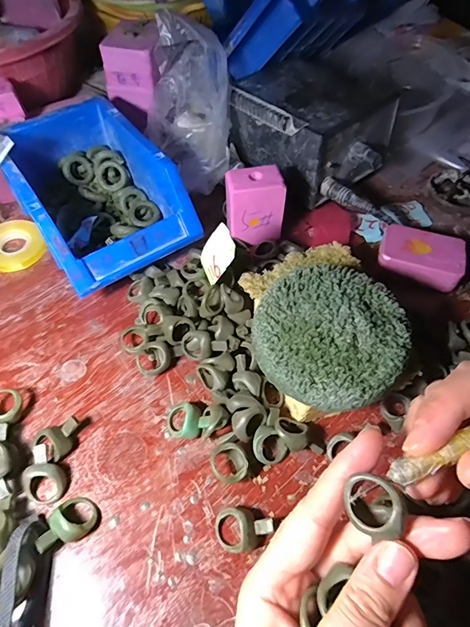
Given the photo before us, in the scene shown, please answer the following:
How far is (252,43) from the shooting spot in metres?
0.420

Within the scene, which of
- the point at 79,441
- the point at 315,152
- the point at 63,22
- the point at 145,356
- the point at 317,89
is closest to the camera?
the point at 79,441

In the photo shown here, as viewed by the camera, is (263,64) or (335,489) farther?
(263,64)

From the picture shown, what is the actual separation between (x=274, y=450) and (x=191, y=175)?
27.6 centimetres

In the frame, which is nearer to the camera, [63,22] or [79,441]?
[79,441]

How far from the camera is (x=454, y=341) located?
1.045ft

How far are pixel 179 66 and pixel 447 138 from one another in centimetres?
31.8

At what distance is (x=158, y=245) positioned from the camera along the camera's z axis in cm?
35.3

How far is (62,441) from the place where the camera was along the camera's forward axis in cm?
28.0

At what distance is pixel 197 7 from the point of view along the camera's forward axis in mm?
501

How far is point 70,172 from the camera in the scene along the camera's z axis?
41.1 cm

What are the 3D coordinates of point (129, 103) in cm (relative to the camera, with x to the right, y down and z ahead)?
(-11.4, -22.8, 44.4)

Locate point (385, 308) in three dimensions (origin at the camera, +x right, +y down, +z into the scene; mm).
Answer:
(104, -4, 281)

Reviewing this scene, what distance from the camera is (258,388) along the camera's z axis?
0.961ft

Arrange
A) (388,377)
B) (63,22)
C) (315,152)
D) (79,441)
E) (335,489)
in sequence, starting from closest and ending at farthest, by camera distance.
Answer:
(335,489)
(388,377)
(79,441)
(315,152)
(63,22)

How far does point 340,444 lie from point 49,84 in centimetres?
50.3

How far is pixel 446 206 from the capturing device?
16.69 inches

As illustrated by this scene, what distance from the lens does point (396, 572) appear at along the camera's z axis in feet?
0.531

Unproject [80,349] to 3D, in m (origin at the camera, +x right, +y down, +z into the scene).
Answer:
(-0.127, 0.030, 0.336)

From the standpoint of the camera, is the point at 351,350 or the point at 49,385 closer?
the point at 351,350

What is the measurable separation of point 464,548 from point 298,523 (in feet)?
0.214

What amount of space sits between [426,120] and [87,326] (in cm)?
42.4

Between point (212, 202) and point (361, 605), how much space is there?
36.0 cm
